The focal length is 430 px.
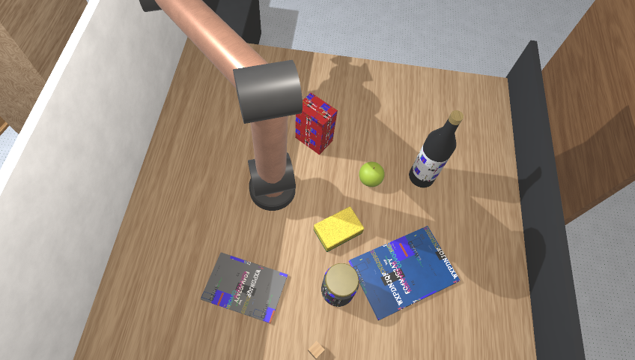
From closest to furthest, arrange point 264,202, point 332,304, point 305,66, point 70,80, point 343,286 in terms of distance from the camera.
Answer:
point 70,80, point 343,286, point 332,304, point 264,202, point 305,66

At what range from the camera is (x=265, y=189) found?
1.096 m

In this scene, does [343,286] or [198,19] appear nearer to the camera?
[198,19]

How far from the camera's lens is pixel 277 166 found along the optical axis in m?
1.004

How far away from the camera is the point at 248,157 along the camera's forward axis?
1262 mm

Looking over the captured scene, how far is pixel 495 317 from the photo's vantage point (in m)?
1.092

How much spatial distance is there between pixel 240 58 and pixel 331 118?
0.428 metres

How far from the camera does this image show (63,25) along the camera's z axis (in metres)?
1.701

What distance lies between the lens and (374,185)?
47.49 inches

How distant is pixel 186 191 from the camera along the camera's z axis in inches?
47.27

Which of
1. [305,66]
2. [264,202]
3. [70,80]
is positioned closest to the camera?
[70,80]

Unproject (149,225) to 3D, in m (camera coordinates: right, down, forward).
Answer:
(-0.447, 0.120, 1.150)

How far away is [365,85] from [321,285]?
66.7 centimetres

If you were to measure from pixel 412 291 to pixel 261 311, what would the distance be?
1.256 ft

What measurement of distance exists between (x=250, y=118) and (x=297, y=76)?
110 millimetres

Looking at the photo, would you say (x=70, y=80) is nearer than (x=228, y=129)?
Yes

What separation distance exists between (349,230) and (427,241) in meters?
0.215

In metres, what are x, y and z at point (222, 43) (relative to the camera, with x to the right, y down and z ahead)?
(-0.176, -0.253, 0.805)

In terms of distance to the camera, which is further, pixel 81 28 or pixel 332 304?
pixel 332 304

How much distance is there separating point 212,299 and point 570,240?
180.9 cm

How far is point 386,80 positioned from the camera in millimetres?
1423

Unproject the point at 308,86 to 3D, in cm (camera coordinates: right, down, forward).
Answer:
(-2.8, -30.0, 139.3)

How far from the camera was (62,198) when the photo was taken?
0.867 metres
